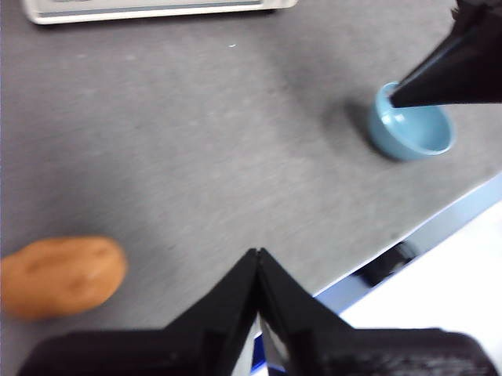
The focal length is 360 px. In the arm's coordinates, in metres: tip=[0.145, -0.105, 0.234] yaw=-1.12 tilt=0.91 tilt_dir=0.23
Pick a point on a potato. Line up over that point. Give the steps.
Potato: at (61, 276)
Going straight down, the gripper lands at: (186, 346)
Error right in the image: about -0.104 m
Error up in the image: about 0.042 m
Image right, in the arm's axes = (cos(yaw), sin(yaw)) = (cos(-1.12), sin(-1.12)) = (0.436, -0.900)
Image up, in the arm's axes = (-sin(yaw), cos(yaw)) = (0.900, 0.436)
Move = error right * image right + error up * image up = -0.104 * (0.436, -0.900) + 0.042 * (0.900, 0.436) = (-0.008, 0.112) m
Goal = tip + move = (0.145, -0.105) + (-0.008, 0.112) = (0.137, 0.007) m
Length of the move = sqrt((-0.008)^2 + 0.112^2) = 0.112 m
Lined up before moving (within 0.02 m)? 0.112 >= 0.02, so no
